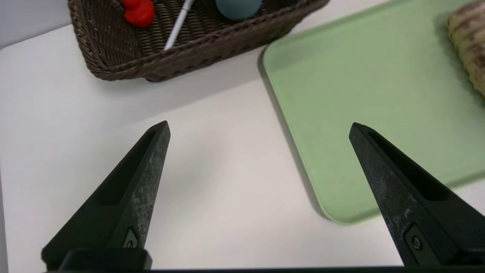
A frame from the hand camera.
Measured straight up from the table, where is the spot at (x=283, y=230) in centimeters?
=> 0.0 centimetres.
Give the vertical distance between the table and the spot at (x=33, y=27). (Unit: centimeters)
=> 2.4 centimetres.
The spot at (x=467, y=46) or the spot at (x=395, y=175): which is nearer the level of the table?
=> The spot at (x=467, y=46).
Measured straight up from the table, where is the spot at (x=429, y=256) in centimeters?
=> 24.9 centimetres.
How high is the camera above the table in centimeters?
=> 33.3 centimetres.
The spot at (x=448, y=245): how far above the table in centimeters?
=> 25.8 centimetres.
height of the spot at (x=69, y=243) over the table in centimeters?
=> 27.1 centimetres.
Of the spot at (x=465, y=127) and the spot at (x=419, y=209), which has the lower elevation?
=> The spot at (x=465, y=127).
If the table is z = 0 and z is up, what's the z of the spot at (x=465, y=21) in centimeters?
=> 3.5 centimetres.
